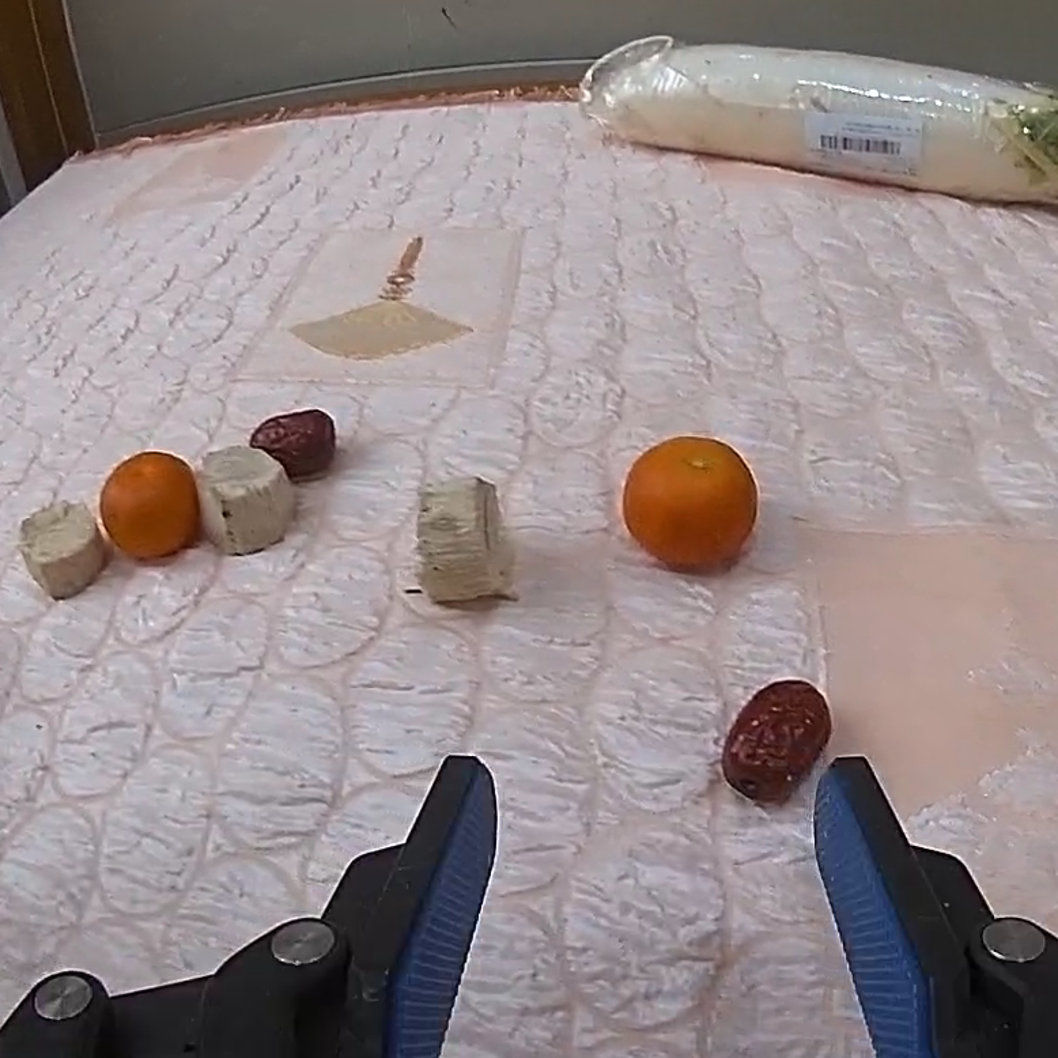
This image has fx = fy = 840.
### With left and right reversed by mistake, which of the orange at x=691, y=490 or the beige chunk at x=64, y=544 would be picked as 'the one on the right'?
The beige chunk

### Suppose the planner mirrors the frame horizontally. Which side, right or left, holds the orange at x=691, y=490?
Left

